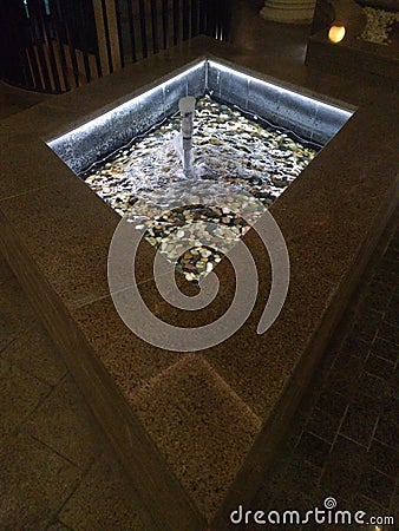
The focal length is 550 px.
**Question:** Can you tell how far the water spout at x=187, y=131 is from the camera in cm? Number only.
**Answer:** 230

**Question:** Can you tell how far the spot at x=43, y=135 is from the camera in cm? Number only.
**Answer:** 201

**Question:** Can you tell how far the spot at x=174, y=128 is from the camera in cm? Number only.
**Answer:** 251

**Question:** Can you tell how far the spot at x=162, y=117 is from the camera in cm? Number only.
**Answer:** 253

**Question:** Can you tell how far the spot at x=339, y=48 is from the camera in cm? Number only.
**Answer:** 252

